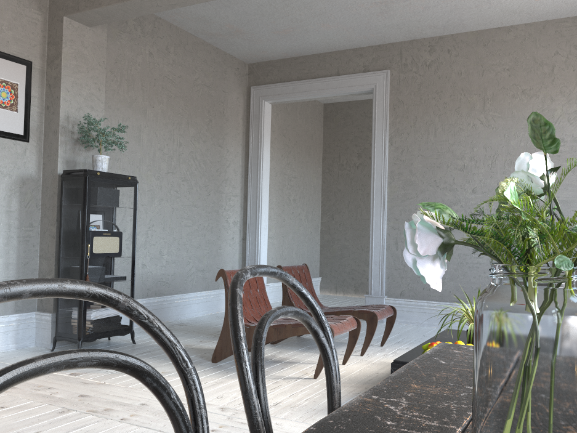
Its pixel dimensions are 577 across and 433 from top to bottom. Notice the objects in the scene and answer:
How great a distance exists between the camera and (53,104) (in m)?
4.70

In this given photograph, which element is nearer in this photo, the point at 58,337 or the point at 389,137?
the point at 58,337

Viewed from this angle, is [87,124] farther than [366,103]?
No

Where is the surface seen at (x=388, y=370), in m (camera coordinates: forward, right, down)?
(4.00, 0.74, 1.14)

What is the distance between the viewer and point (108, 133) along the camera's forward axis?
4577 millimetres

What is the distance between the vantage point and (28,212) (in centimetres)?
463

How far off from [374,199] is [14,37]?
156 inches

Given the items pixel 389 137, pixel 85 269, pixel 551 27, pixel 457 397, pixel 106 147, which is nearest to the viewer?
pixel 457 397

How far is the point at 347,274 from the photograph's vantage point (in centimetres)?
912

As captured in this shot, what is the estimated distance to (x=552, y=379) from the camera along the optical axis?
0.53 m

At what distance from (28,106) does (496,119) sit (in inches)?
179

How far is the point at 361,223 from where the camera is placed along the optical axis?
9.03 metres

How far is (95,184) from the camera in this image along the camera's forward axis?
4442 millimetres

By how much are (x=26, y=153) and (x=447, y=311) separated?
4.43 m

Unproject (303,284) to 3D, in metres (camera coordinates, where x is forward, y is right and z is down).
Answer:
(5.11, 0.15, 0.64)

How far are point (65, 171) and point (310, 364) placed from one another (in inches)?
98.5

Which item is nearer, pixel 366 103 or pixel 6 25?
pixel 6 25

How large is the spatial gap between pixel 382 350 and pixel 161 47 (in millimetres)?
3921

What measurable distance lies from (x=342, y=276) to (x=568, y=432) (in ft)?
28.5

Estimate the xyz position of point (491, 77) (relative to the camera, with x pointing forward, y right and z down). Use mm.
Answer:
(5863, 2209, -1513)

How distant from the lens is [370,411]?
2.52ft

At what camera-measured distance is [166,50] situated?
606 cm

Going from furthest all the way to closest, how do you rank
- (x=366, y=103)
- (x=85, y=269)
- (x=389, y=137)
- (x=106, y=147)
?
(x=366, y=103)
(x=389, y=137)
(x=106, y=147)
(x=85, y=269)
